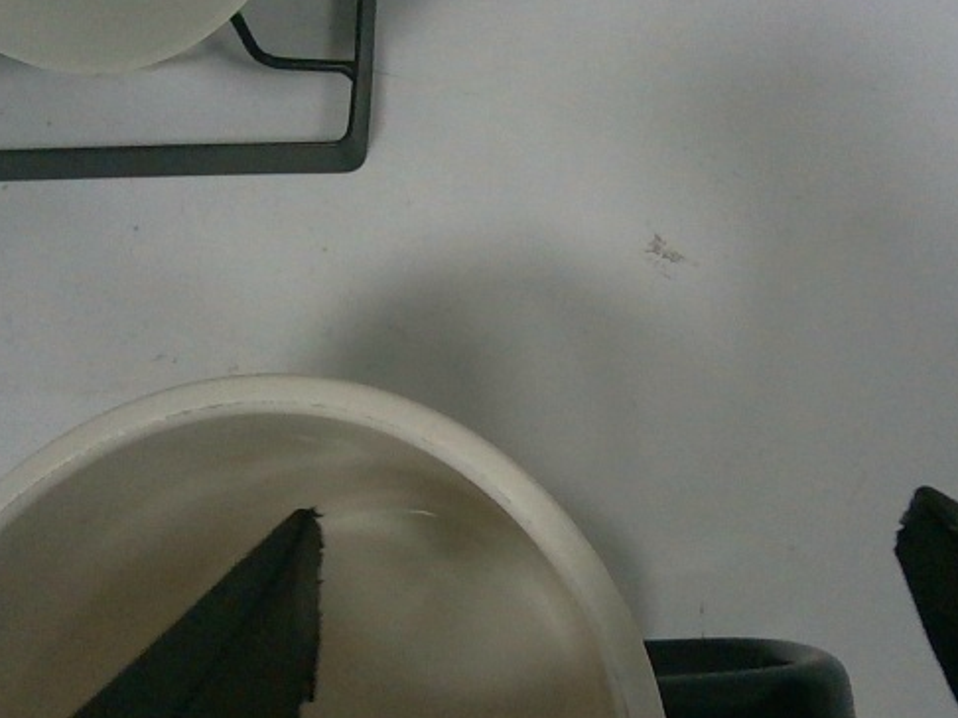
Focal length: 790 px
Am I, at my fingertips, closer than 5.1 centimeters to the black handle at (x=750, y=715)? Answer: Yes
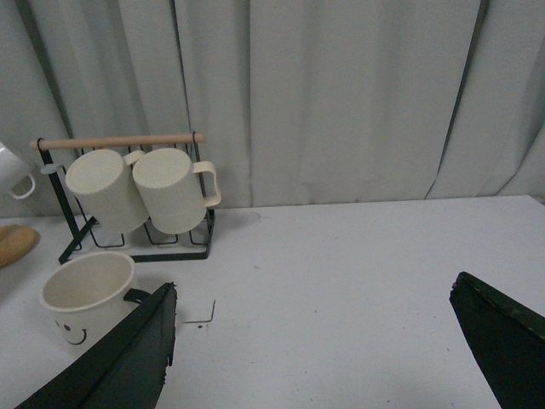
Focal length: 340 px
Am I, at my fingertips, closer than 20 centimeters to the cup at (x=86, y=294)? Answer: No
